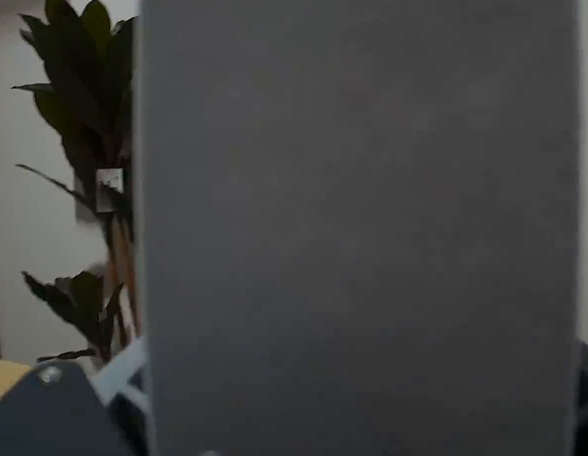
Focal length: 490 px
The range from the camera to the spot at pixel (307, 218) is 2.1 inches.
The spot at pixel (21, 142) sits deeper in the scene than the spot at pixel (197, 337), by 79.8 inches.
From the lens, the spot at pixel (362, 70) is about 2.0 inches away.
Between the spot at pixel (342, 300) and the spot at pixel (61, 346), the one that lies farther from the camera is the spot at pixel (61, 346).
From the lens, the spot at pixel (93, 70) is about 52.4 inches away.
